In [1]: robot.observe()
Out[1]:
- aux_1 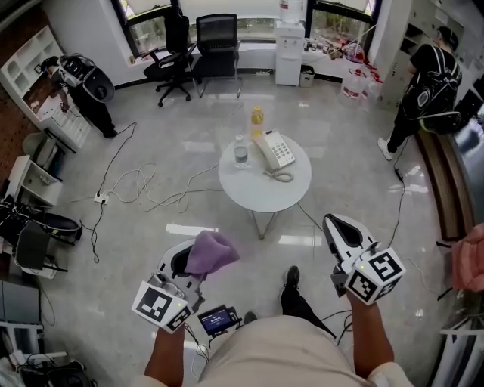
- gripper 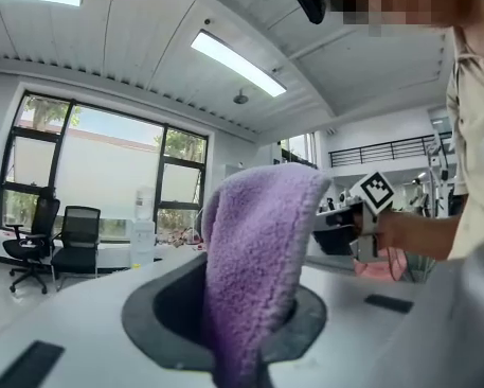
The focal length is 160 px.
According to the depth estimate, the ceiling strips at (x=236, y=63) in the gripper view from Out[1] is 1.25 m from the camera.
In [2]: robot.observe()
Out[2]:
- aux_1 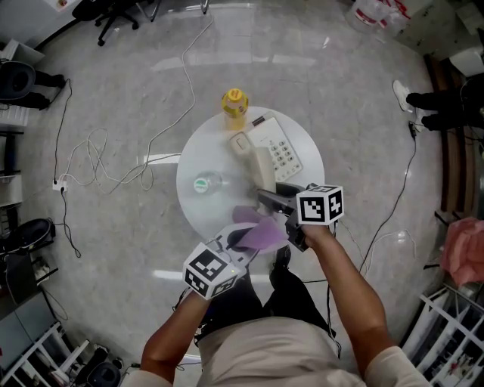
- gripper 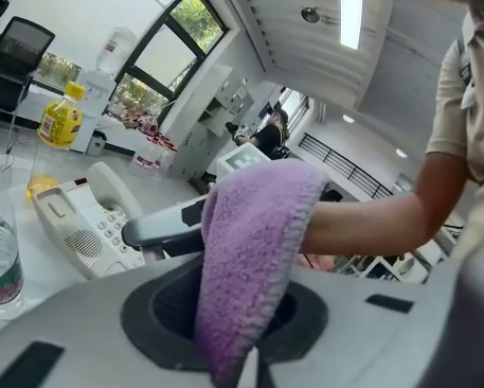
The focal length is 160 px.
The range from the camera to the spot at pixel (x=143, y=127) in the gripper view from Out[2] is 1.86 m.
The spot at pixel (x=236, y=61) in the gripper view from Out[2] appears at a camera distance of 2.18 m.
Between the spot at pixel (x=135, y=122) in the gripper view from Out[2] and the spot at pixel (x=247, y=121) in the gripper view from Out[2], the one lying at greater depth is the spot at pixel (x=247, y=121) in the gripper view from Out[2].
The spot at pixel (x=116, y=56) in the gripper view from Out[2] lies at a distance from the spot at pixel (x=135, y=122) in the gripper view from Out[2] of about 0.98 m.
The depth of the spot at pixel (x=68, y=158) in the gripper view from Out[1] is 1.56 m.
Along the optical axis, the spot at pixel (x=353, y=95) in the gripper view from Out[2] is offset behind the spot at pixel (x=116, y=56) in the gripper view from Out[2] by 1.30 m.
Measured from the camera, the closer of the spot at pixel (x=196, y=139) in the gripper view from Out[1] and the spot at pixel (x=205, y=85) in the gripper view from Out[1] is the spot at pixel (x=205, y=85) in the gripper view from Out[1].
